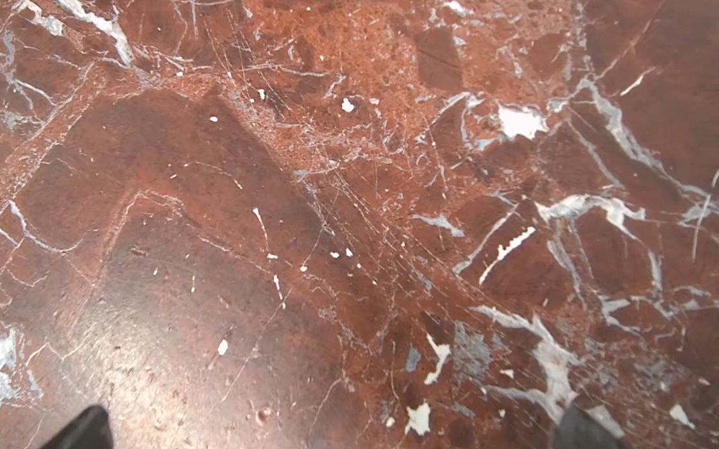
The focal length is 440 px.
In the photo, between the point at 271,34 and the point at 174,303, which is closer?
the point at 174,303

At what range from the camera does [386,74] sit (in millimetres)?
206

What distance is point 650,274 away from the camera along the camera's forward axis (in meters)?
0.188

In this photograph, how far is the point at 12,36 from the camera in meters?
0.217

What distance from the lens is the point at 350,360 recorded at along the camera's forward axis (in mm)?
186

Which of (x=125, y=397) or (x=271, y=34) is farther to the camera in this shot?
(x=271, y=34)

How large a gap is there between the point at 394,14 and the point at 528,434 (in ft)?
0.588

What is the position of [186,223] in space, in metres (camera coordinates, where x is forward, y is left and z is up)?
(0.197, 0.079, 0.001)

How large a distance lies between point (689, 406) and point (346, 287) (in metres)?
0.133

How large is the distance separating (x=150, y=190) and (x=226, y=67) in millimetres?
67

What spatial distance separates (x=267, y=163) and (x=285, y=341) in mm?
73

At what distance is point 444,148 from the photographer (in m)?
0.199

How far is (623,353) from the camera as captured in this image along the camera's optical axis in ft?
0.602

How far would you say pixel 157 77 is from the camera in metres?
0.210

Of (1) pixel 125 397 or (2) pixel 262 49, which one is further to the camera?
(2) pixel 262 49

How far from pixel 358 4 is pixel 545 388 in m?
0.179

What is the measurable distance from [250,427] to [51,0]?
9.08 inches

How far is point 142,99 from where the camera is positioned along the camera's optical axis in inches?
8.21

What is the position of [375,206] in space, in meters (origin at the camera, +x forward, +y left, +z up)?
(0.196, -0.006, 0.008)

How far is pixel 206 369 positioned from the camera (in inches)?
7.34

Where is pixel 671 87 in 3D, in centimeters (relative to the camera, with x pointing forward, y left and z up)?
(20.1, -13.7, 5.8)
